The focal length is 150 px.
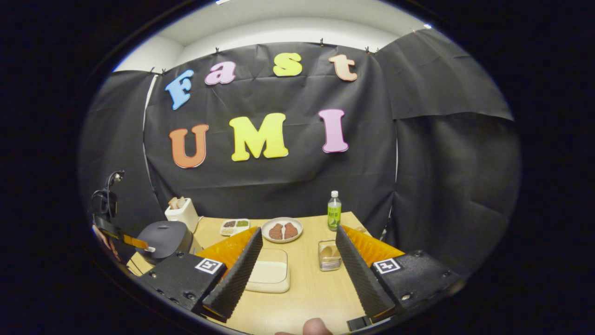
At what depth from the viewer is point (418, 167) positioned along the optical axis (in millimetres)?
724

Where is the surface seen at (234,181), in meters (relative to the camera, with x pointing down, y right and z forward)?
(0.073, -0.388, 0.868)

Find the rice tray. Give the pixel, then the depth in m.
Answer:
(271,274), 0.358 m

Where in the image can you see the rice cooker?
[162,237]

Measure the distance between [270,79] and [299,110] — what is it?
32.9cm

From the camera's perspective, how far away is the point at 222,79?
2.444 feet

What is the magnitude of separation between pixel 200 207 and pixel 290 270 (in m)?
0.76

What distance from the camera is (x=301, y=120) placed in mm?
893

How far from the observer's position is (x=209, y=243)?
533mm

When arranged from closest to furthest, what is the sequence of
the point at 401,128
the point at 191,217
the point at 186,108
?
the point at 191,217, the point at 186,108, the point at 401,128

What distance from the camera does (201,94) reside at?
716 millimetres

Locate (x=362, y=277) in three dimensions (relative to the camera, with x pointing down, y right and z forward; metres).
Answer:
(0.073, 0.039, 0.062)

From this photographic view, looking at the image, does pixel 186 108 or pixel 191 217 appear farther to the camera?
pixel 186 108

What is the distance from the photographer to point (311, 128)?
89.7 centimetres

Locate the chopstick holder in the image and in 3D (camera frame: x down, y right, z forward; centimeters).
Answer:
[328, 255], at (29.8, 9.6, 39.1)

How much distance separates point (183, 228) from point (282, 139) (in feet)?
2.47

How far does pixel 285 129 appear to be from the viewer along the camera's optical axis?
2.925 ft

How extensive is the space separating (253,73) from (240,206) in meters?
1.03

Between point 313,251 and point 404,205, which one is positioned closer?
point 313,251

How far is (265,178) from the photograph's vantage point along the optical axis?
2.957 ft
